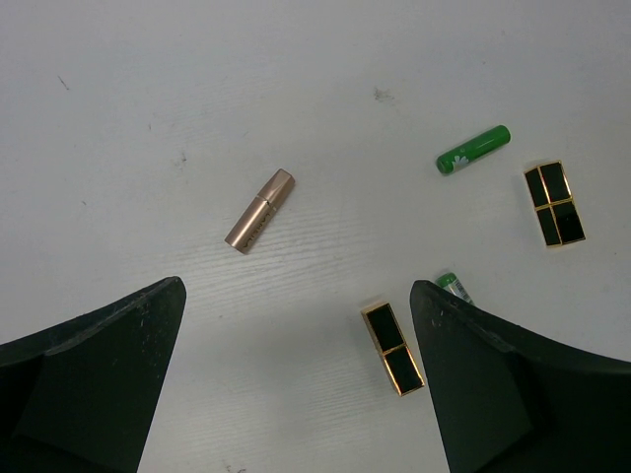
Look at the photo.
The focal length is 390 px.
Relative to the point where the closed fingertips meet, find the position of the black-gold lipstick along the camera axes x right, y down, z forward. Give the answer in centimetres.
7.3, 6.9, 16.6

